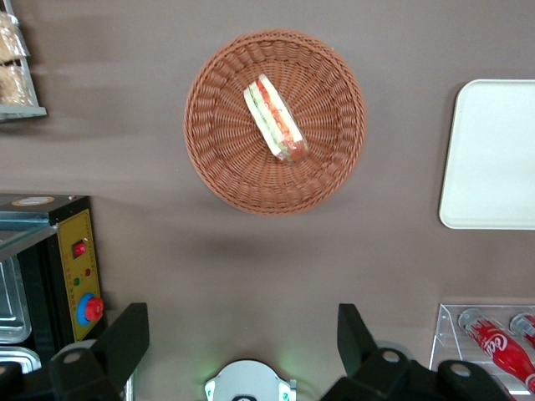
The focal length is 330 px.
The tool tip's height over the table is 0.448 m.
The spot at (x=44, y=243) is 0.133 m above the table.
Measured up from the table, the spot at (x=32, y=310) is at 0.134 m.
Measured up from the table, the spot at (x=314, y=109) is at 0.017 m.
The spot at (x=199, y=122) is 0.037 m above the table.
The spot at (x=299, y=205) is 0.055 m above the table.
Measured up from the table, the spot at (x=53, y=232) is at 0.123 m.
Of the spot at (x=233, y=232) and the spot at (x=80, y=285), the spot at (x=80, y=285) is higher.
